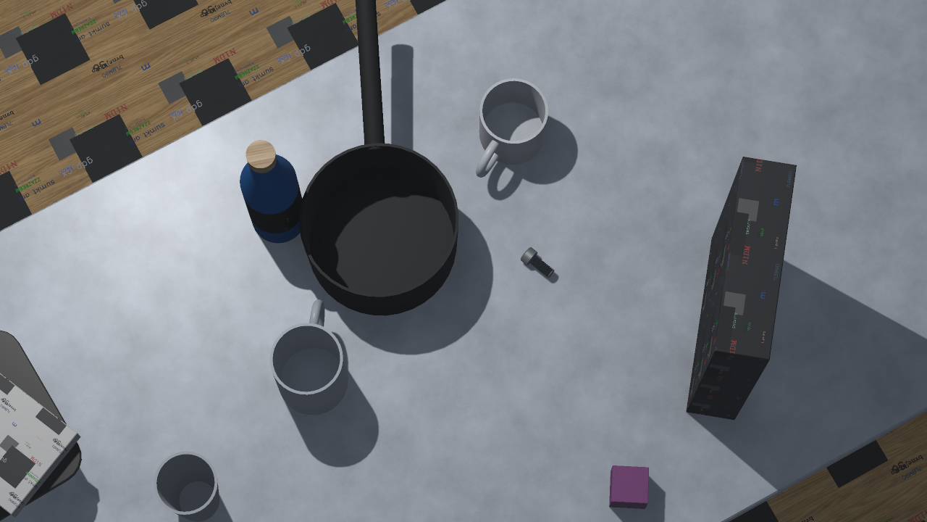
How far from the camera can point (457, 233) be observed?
2467mm

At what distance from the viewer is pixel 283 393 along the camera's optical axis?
2.450 meters

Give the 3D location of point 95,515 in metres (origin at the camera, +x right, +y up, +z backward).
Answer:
(-0.394, -0.272, -2.479)

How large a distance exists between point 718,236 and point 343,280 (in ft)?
1.357

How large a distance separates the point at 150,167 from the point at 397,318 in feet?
1.068

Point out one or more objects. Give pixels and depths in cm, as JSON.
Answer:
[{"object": "pot", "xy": [379, 209], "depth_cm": 256.1}, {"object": "bolt", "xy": [537, 262], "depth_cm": 253.6}]

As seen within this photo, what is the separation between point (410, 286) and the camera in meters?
2.539

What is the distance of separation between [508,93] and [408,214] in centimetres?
17.3

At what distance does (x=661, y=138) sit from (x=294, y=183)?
433 mm

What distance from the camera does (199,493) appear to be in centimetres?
248.1

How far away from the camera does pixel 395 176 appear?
8.436 ft

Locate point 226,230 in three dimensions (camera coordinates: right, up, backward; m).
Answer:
(-0.262, 0.033, -2.560)

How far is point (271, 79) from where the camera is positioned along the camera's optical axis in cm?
325.6

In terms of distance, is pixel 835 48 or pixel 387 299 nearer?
pixel 387 299

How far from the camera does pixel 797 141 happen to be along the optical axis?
2.585 meters

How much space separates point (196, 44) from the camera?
128.72 inches
